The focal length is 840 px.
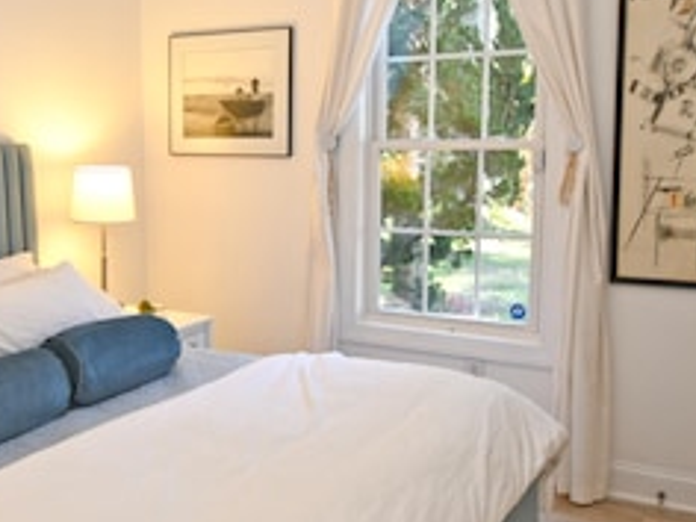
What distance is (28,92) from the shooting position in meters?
3.50

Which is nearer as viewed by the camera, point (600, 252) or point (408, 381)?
point (408, 381)

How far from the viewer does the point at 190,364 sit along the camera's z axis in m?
2.91

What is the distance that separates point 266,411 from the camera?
7.57 ft

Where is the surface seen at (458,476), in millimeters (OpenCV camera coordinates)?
(252, 517, 2102)

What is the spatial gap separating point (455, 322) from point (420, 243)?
0.38 meters

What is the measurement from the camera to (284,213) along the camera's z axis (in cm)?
397

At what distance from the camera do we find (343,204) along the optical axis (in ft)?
12.6

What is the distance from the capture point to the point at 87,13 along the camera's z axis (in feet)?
12.4

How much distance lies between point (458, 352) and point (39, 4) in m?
2.37

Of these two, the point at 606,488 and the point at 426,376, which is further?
the point at 606,488

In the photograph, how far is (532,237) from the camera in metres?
3.58

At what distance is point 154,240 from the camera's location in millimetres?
4314

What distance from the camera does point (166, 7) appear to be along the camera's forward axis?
4070mm

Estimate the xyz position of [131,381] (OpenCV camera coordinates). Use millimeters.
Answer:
(-691, 378, 2589)

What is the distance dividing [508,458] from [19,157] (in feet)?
7.46

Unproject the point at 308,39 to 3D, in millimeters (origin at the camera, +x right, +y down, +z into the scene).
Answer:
(-199, -1009, 3797)

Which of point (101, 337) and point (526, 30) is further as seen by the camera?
point (526, 30)

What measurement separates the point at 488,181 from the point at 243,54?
1282 millimetres

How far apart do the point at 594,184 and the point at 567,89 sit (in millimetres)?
371

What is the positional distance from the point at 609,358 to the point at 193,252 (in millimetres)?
1998
